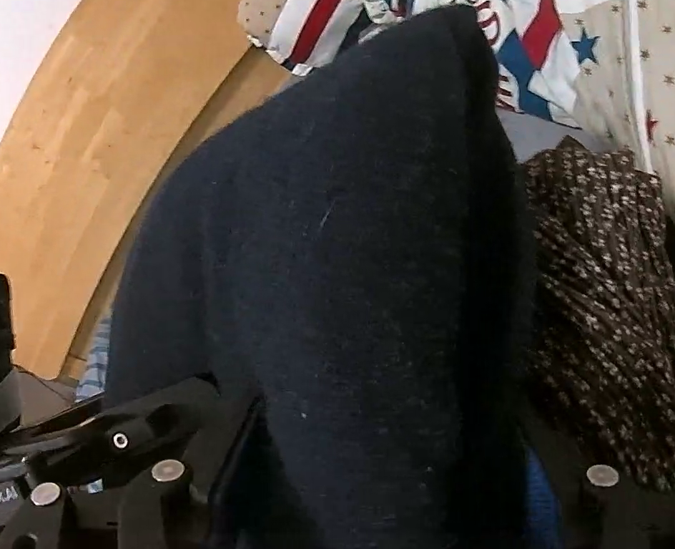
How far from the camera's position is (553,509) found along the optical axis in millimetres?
66

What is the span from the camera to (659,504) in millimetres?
60

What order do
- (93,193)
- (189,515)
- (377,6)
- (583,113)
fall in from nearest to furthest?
(189,515)
(583,113)
(377,6)
(93,193)

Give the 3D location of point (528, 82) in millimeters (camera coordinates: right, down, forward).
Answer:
(183, -188, 370)

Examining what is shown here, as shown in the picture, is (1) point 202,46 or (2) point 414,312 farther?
(1) point 202,46

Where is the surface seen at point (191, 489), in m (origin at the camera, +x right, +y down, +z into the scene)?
(-0.029, 0.041, 0.075)

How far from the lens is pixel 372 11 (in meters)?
0.616

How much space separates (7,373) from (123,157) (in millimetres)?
719

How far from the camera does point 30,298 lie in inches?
32.64

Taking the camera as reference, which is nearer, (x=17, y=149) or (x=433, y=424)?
(x=433, y=424)

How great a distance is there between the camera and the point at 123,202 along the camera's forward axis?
33.01 inches

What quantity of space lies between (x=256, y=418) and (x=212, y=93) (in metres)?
0.842

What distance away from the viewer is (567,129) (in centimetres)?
38.2

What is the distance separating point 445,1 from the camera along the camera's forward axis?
0.403m

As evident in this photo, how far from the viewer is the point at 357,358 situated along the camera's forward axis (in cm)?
9.2

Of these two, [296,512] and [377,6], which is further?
[377,6]

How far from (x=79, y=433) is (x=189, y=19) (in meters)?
0.814

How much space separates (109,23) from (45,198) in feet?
1.202

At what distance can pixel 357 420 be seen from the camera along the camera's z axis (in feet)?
0.288

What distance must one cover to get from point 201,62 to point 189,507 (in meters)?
0.859

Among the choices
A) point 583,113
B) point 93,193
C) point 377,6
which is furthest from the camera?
point 93,193

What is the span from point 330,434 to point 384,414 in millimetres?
13

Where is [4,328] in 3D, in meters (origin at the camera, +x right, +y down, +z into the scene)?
(-0.185, 0.029, 0.190)
